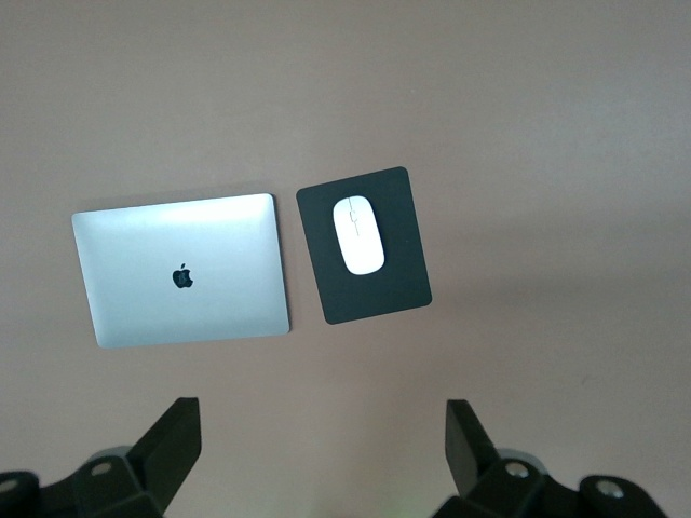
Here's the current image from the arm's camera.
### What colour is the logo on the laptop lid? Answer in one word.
Black

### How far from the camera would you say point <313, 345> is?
25.5 in.

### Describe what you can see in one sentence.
A closed silver laptop lies on a plain beige surface beside a white mouse on a dark mouse pad, with my two black gripper fingers showing at the bottom.

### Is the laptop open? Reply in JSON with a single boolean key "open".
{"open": false}

